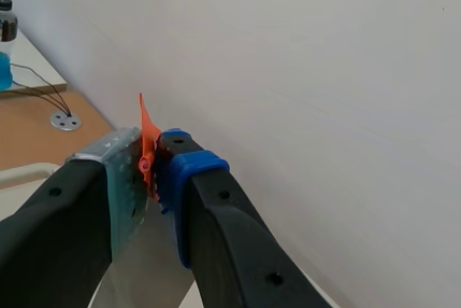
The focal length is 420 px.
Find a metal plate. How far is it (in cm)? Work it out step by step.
Position in the image: (63, 122)
Edges: (50, 118), (81, 124)
Size in pixels = sqrt((81 - 50)^2 + (124 - 118)^2) = 32 px
True size: about 7.4 cm
Distance from the camera = focal length * true size / size in pixels = 420 * 7.4 / 32 = 97.1 cm
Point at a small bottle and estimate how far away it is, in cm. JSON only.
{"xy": [1, 19], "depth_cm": 92.5}
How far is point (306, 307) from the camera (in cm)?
6.0
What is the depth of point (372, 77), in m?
0.589
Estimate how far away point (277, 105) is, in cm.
71.0
